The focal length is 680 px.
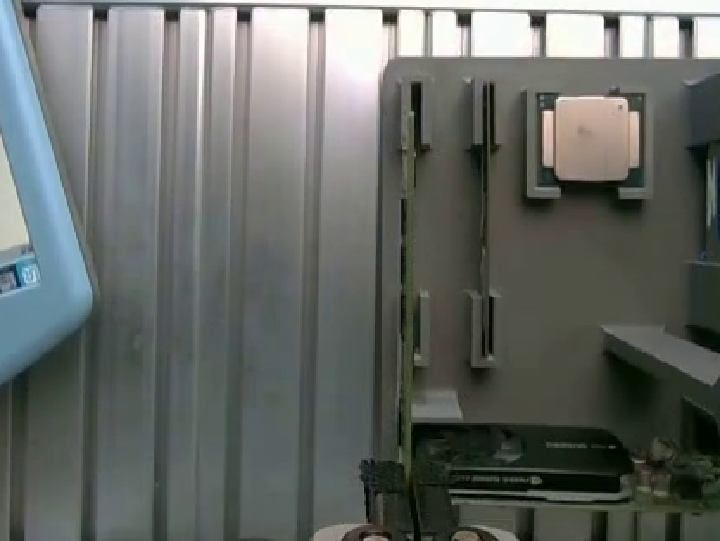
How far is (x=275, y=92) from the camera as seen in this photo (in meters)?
0.364

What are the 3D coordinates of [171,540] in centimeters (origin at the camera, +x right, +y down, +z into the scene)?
(-10.2, 14.5, 37.9)

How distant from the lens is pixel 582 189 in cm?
35.1

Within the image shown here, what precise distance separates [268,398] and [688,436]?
22.2 cm

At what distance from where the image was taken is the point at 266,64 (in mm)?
363

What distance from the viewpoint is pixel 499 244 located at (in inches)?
13.97

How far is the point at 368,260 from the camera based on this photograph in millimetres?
365

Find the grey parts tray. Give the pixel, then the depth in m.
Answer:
[567,317], 0.357 m

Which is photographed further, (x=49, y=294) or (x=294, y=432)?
(x=294, y=432)

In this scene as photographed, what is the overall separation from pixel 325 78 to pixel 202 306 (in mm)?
140

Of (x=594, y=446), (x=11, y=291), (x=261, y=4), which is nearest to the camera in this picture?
(x=594, y=446)

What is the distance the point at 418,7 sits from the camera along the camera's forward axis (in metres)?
0.358

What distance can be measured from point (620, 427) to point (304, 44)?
264 mm

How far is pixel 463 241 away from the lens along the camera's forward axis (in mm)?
356

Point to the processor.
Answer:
[593,137]

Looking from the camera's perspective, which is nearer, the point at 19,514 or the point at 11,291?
the point at 11,291

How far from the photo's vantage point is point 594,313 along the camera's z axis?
35.6 cm

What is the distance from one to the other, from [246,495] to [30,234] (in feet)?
0.577

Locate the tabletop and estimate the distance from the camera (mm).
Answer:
[254, 284], 370 mm

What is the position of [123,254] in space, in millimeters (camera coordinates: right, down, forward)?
(-129, -9, 372)

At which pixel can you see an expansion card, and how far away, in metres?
(530,453), 0.305 metres
